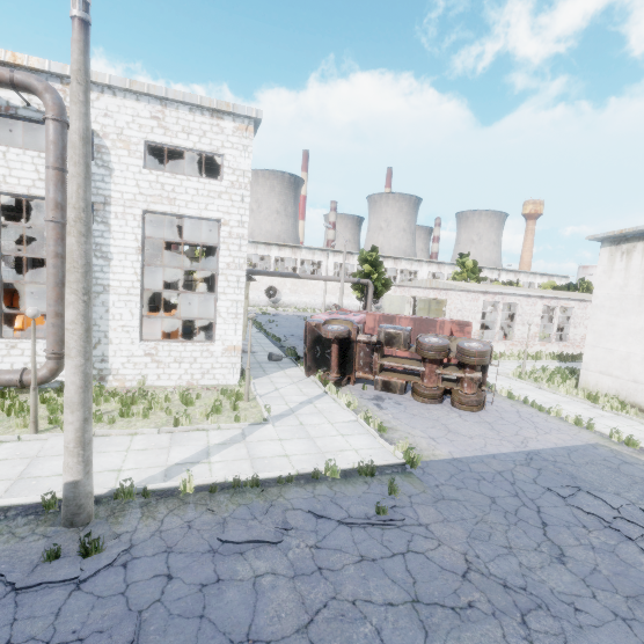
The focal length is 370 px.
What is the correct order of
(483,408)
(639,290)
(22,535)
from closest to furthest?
(22,535), (483,408), (639,290)

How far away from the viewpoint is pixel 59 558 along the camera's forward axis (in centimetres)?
601

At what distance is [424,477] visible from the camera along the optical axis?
942cm

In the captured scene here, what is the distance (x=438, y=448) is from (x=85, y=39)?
12281 mm

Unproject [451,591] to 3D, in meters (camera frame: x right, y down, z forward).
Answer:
(2.07, 4.32, 5.91)

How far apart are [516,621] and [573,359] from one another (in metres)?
29.8

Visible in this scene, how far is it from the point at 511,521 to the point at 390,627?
4.05m

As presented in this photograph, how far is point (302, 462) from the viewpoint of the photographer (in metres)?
9.73

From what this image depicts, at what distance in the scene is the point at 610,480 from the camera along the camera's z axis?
9.93 meters

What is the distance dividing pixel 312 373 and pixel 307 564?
475 inches

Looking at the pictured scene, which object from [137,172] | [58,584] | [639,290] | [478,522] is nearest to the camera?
[58,584]

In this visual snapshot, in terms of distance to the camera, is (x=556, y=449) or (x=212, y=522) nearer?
(x=212, y=522)

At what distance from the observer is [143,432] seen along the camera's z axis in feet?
35.0

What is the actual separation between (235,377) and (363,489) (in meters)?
9.00

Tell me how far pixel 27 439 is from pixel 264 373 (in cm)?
992

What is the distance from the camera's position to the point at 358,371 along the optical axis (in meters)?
17.3

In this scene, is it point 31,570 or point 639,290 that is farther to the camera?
point 639,290

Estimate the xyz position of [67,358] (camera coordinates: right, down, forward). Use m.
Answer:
(-4.35, 0.62, 6.40)

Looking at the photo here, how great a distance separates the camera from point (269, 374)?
18.3 m

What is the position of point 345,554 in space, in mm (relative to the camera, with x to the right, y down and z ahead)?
(424, 4119, 6556)

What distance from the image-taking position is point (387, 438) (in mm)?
11697

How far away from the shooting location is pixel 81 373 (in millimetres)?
6474
